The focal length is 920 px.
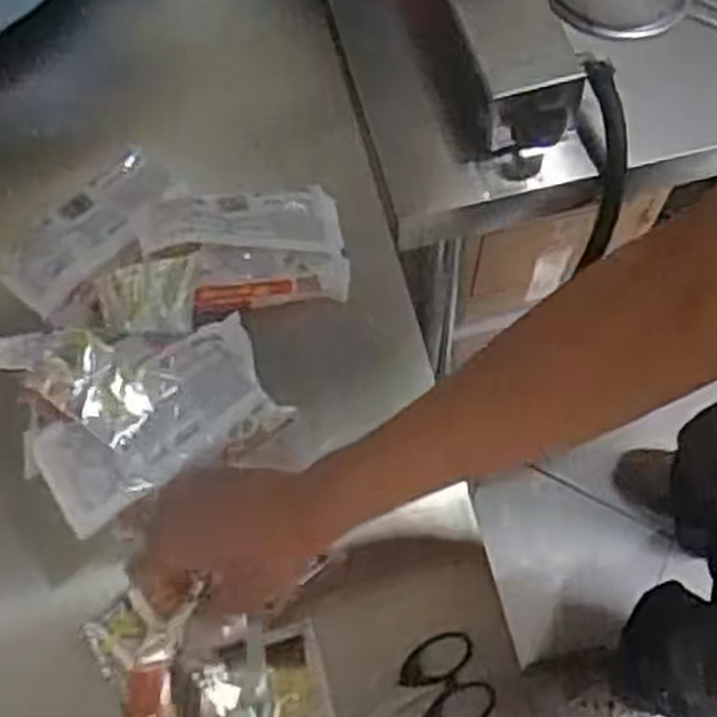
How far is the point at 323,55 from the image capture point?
4.090 feet

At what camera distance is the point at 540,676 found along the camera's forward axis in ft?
4.468

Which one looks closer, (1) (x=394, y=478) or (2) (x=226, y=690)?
(1) (x=394, y=478)

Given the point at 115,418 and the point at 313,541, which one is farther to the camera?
the point at 115,418

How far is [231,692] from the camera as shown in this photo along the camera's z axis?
0.628 meters

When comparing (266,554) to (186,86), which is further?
(186,86)

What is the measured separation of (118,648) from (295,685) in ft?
0.397

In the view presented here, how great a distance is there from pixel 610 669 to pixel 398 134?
34.94 inches

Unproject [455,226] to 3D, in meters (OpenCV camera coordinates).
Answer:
(0.086, -0.117, 0.790)

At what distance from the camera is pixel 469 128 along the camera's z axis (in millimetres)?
756

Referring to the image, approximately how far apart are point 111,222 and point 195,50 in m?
0.524

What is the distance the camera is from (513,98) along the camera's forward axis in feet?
2.382

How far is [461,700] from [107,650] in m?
0.231

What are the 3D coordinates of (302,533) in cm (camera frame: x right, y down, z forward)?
(-3.0, 9.5, 55.3)

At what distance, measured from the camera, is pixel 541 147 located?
0.769 m

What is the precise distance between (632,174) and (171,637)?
1.687ft

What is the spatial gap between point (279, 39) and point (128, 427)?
75.1cm

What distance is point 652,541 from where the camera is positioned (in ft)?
4.654

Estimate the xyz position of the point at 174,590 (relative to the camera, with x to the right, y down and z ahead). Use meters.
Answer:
(-0.112, 0.139, 0.619)

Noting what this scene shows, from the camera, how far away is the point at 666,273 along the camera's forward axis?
0.466 meters

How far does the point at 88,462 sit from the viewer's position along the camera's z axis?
624mm

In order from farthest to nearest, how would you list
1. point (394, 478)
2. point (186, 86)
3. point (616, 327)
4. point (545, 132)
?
point (186, 86), point (545, 132), point (394, 478), point (616, 327)

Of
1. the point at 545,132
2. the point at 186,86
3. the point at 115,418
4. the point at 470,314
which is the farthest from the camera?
the point at 470,314
